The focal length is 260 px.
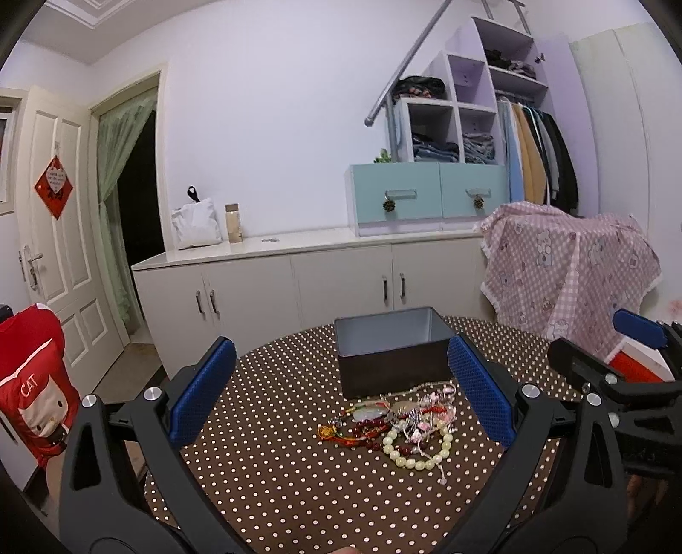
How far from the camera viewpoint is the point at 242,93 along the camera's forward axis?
1.191m

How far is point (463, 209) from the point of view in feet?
3.426

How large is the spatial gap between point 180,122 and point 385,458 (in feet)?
5.776

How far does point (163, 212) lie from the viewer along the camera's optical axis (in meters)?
1.310

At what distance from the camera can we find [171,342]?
1011mm

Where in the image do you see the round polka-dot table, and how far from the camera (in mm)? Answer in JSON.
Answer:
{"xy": [277, 469], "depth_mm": 187}

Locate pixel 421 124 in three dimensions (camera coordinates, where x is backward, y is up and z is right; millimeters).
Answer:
(-1241, 748, 428)

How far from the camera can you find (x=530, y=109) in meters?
0.924

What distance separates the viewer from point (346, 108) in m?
1.245

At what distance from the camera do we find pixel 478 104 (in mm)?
1072

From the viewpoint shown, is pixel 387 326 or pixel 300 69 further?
pixel 300 69

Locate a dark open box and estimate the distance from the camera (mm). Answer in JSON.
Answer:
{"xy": [392, 354], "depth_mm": 273}

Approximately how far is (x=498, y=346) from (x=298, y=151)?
1.275m

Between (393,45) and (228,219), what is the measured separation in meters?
1.396

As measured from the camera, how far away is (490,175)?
1007 millimetres

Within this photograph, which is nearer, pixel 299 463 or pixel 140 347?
pixel 299 463

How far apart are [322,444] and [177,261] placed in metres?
1.004

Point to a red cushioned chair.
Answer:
(34, 392)

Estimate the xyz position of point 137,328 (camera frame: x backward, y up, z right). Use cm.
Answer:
(-175.3, -57.6, -179.6)
